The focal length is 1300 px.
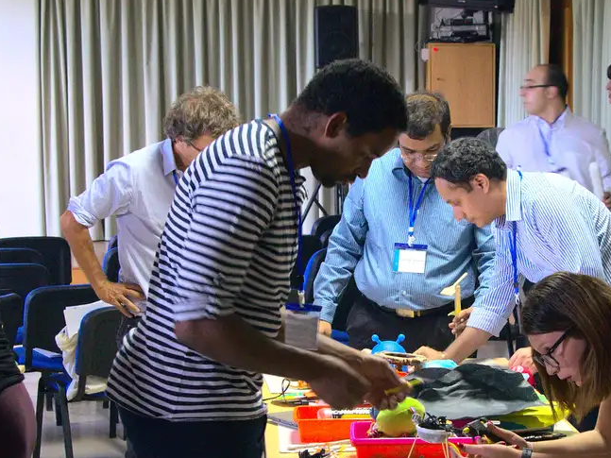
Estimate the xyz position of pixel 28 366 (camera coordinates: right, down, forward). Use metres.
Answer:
(-1.14, 0.57, 5.42)

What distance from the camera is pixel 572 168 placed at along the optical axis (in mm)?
7051

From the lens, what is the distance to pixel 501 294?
4048 mm

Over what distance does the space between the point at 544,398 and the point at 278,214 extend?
1.32m

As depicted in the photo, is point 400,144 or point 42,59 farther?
point 42,59

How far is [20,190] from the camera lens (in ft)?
34.3

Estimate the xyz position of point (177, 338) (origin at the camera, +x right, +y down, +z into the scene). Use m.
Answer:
(-0.22, 0.19, 2.26)

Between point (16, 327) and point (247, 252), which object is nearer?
point (247, 252)

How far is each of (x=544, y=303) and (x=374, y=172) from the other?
1.98m

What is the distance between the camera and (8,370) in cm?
246

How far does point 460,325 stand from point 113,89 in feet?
21.0

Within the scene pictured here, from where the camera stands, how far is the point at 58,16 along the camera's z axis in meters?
10.3

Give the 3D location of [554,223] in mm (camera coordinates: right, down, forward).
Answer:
(736, -18, 3806)

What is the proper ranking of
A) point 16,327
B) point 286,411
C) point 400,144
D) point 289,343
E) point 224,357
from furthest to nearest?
point 16,327 > point 400,144 > point 286,411 > point 289,343 > point 224,357

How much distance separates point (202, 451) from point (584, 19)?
6.19m

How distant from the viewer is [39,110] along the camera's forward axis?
10392 millimetres

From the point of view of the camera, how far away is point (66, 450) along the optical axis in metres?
5.13

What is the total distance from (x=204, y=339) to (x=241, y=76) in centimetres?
814

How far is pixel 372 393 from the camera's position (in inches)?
102

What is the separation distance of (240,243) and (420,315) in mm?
2498

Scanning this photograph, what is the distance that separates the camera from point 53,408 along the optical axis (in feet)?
23.0

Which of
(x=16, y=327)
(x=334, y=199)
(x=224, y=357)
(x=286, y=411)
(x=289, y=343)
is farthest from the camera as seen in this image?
(x=334, y=199)

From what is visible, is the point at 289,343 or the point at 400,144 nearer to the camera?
the point at 289,343
